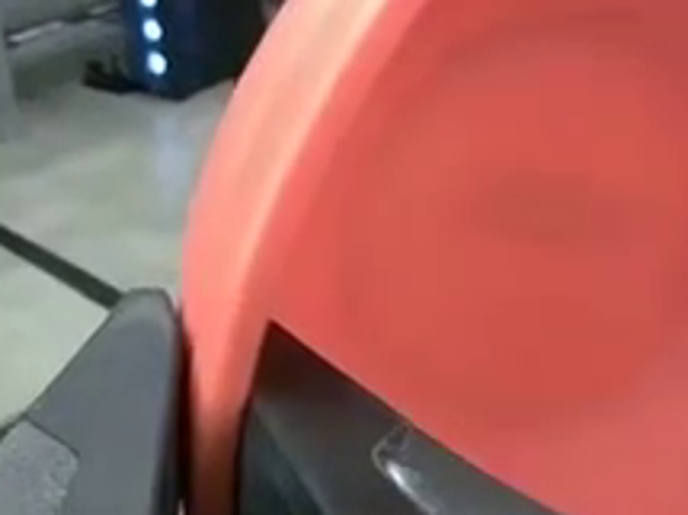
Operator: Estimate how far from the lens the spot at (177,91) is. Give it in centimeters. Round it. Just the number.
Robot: 307
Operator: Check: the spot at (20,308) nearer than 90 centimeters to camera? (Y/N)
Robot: N
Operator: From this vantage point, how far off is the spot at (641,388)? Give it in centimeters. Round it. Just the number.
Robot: 15
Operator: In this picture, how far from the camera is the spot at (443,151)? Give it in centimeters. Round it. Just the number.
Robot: 13
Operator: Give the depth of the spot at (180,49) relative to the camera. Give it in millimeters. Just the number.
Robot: 2984
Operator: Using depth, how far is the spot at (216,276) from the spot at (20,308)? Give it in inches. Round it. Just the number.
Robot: 86
